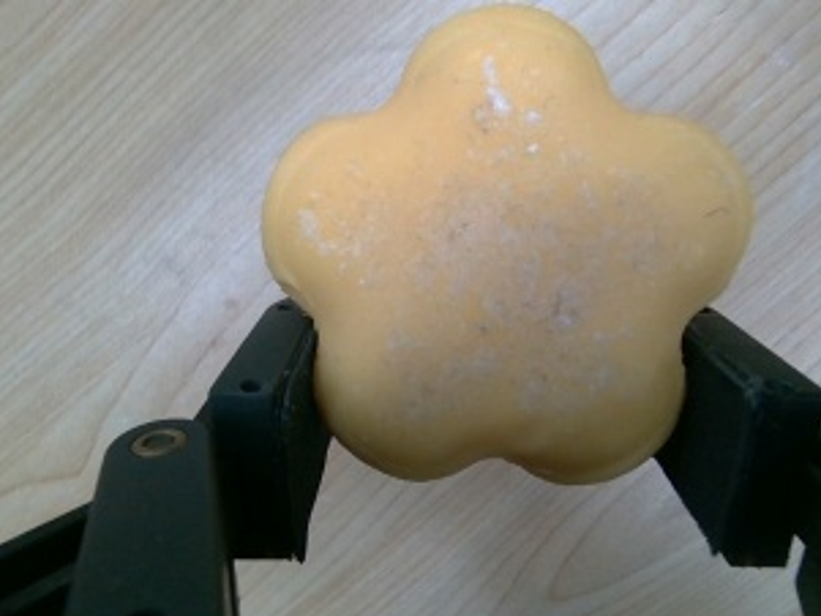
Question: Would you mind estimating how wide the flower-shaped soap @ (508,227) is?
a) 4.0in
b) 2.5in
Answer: b

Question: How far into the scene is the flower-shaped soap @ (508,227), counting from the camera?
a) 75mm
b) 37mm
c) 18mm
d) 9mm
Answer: a

